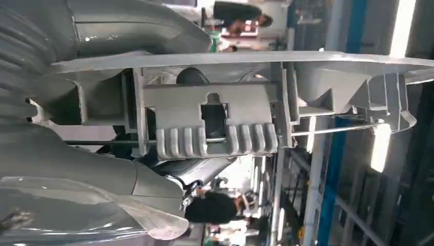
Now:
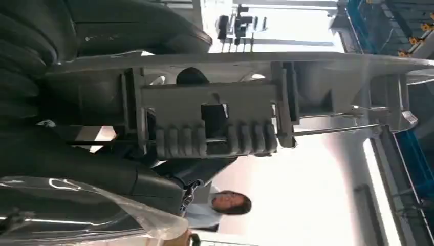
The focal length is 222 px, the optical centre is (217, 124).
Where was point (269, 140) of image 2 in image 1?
moved
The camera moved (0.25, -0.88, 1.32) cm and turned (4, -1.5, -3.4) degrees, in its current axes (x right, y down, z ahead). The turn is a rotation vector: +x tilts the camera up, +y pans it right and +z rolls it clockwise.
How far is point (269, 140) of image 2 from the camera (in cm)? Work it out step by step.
Same point in image 1: it moved, so can't triangulate
Estimated depth ≈ 8.3 cm
